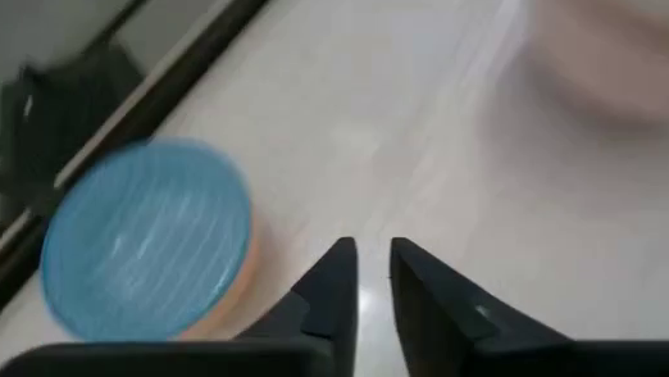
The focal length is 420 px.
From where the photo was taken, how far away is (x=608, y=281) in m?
0.24

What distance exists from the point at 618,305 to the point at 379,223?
0.14 metres

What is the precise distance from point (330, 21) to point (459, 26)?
113 millimetres

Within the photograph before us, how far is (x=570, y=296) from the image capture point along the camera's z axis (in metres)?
0.24

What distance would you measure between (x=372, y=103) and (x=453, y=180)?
9.0cm

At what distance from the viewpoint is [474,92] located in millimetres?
318

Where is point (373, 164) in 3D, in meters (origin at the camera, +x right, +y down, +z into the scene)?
(0.028, -0.017, 0.298)

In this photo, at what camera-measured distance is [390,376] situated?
22.7 centimetres

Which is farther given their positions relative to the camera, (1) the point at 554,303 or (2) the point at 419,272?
(1) the point at 554,303

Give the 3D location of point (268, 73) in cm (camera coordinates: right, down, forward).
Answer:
(-5.6, -9.7, 35.1)

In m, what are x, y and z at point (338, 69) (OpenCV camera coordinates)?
(0.004, -0.099, 0.344)

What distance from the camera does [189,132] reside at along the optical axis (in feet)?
1.08

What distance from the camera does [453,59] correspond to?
336 millimetres

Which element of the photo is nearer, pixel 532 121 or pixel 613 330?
pixel 613 330

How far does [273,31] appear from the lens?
37.5 centimetres

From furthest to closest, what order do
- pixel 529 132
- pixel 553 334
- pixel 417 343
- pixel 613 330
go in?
pixel 529 132 → pixel 613 330 → pixel 417 343 → pixel 553 334

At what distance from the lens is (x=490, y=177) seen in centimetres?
28.1

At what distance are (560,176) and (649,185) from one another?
5.3cm

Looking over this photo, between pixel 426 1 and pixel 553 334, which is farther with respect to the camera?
pixel 426 1

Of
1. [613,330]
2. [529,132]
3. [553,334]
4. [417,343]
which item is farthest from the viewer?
[529,132]

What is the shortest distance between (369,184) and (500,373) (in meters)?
0.24

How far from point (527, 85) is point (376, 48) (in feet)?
0.41

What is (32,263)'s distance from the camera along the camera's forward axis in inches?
11.32
